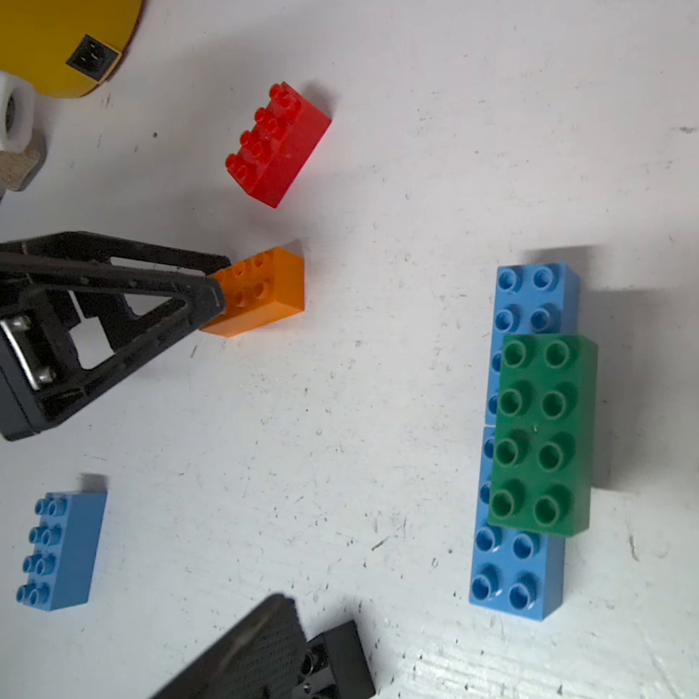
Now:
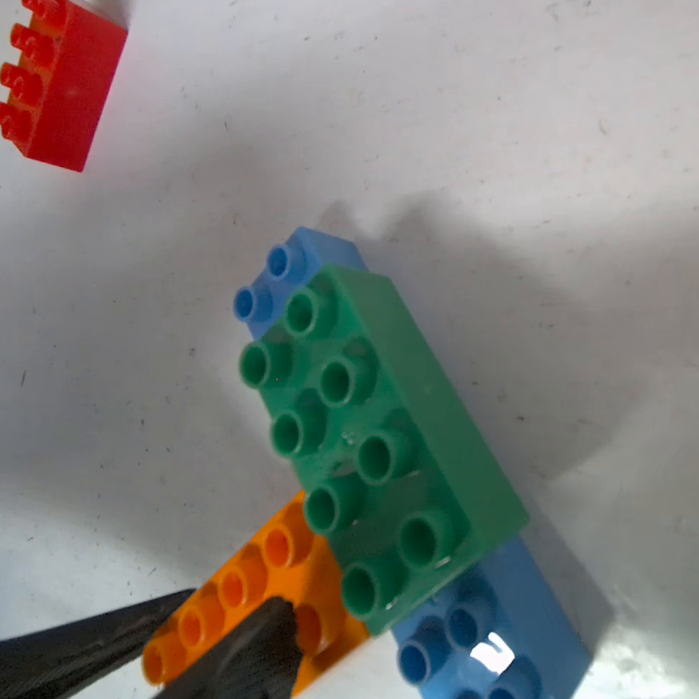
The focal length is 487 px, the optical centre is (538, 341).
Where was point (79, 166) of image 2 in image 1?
[275, 204]
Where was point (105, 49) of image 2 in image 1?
[314, 130]
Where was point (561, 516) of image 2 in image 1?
[626, 463]
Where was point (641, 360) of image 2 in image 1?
[684, 371]
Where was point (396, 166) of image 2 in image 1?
[535, 240]
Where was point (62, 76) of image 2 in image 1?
[286, 145]
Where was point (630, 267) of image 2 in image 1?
[682, 317]
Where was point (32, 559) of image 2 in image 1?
[181, 491]
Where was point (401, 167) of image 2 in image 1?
[538, 241]
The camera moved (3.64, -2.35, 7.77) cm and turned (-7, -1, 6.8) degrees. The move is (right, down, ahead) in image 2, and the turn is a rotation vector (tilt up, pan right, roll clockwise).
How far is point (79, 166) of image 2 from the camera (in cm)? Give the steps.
In image 1: (275, 204)
Lens distortion: small, but non-square pixels can throw off triangulation
Estimated depth ≈ 21.8 cm
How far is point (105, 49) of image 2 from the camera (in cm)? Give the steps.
In image 1: (314, 130)
Lens distortion: small, but non-square pixels can throw off triangulation
Estimated depth ≈ 20.5 cm
